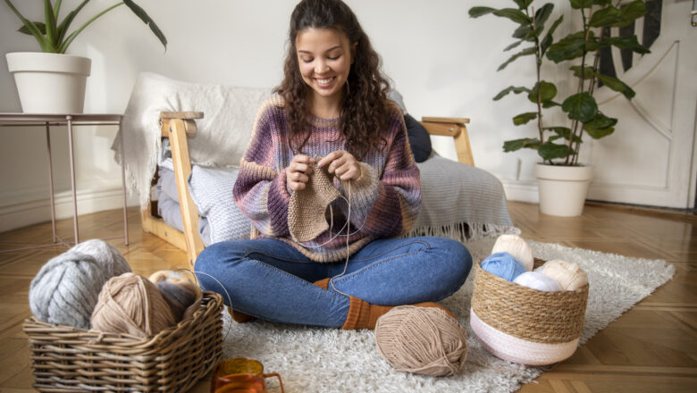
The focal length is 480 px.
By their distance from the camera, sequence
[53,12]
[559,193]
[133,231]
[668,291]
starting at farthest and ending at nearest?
[559,193]
[133,231]
[53,12]
[668,291]

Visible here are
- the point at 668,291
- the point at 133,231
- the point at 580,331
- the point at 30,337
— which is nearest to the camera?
the point at 30,337

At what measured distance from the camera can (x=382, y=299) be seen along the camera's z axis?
3.42 ft

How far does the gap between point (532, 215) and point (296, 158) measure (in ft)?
6.03

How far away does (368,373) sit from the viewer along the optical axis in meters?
0.88

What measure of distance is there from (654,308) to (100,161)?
2325mm

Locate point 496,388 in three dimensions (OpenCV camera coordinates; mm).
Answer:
(261, 340, 842)

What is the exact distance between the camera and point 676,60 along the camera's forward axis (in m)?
2.44

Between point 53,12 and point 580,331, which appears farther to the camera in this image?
point 53,12

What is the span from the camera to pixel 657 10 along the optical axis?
2.46 m

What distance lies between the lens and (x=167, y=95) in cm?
180

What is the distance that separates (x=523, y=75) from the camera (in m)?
2.75

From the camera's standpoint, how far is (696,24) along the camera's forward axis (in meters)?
2.24

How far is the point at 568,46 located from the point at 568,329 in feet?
5.73

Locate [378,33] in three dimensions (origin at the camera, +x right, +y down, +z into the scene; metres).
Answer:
(0.17, -0.95, 2.77)

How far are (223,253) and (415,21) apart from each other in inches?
86.4

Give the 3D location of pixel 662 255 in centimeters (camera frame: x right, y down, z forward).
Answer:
(115, 22, 175)

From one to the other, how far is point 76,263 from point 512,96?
8.36 feet

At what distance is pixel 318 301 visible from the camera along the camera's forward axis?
101 cm

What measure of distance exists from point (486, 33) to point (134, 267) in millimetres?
2248

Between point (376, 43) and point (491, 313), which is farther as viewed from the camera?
point (376, 43)

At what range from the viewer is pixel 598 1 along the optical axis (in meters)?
2.22

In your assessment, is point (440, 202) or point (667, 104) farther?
point (667, 104)
